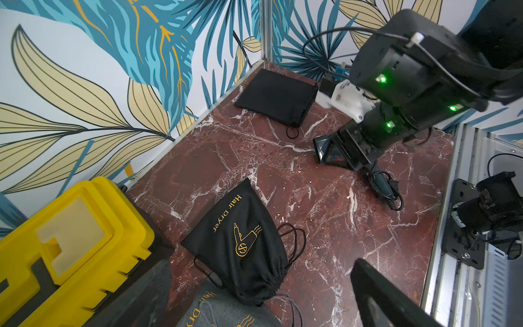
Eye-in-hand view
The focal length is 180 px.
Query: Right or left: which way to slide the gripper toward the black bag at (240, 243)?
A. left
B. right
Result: A.
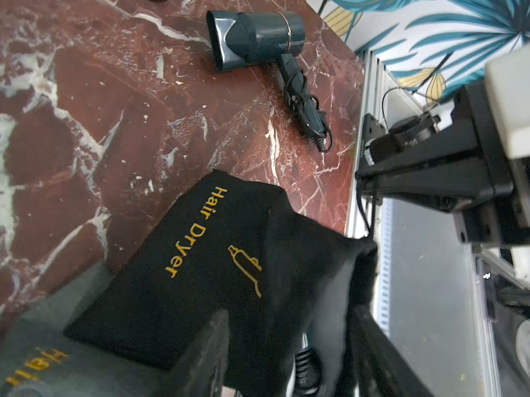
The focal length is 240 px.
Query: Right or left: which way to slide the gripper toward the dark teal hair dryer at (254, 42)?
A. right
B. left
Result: B.
